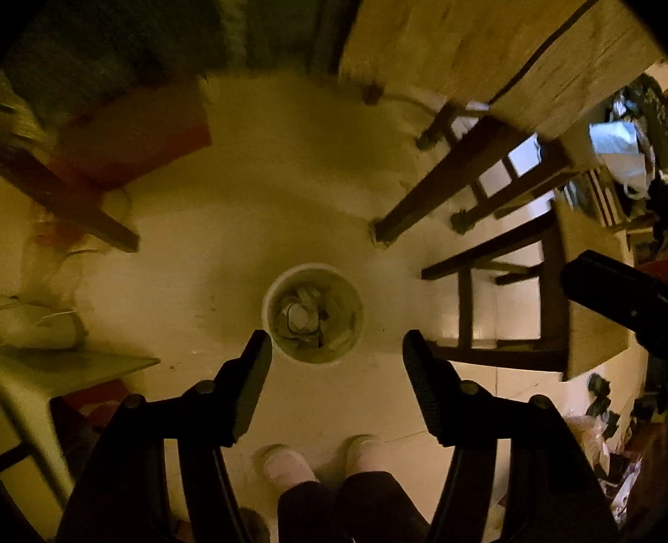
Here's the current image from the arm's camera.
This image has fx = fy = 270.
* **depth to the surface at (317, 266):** 44.1 cm
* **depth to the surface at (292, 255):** 59.6 cm
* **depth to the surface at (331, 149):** 67.0 cm
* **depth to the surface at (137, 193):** 52.9 cm
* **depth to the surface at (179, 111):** 40.8 cm
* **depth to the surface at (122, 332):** 46.9 cm
